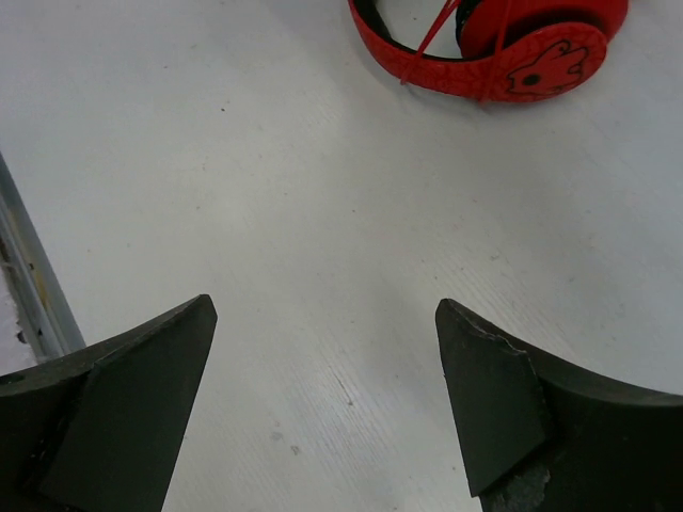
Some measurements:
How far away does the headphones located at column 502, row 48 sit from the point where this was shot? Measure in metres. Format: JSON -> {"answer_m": 0.225}
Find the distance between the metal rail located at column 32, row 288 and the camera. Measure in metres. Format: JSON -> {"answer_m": 0.352}
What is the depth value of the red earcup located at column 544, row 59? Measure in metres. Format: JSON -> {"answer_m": 0.228}
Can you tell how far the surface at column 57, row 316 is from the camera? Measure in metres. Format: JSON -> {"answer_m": 0.339}
